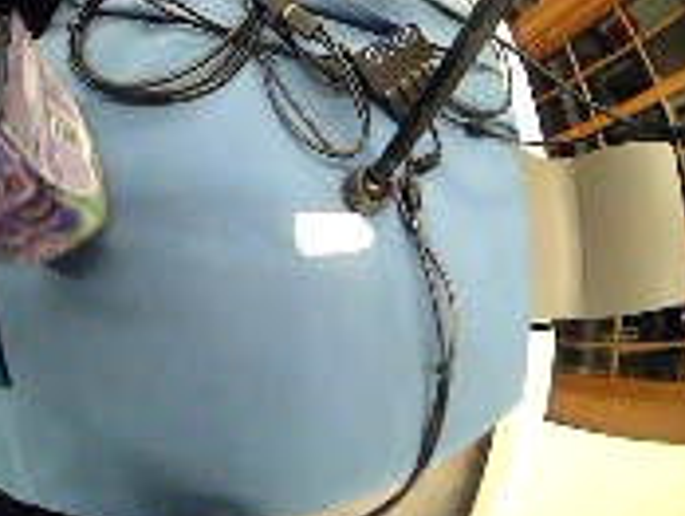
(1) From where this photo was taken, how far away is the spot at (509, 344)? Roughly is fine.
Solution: 27 cm
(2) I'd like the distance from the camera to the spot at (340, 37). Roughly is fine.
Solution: 21 cm
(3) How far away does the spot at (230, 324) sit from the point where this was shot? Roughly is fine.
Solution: 17 cm
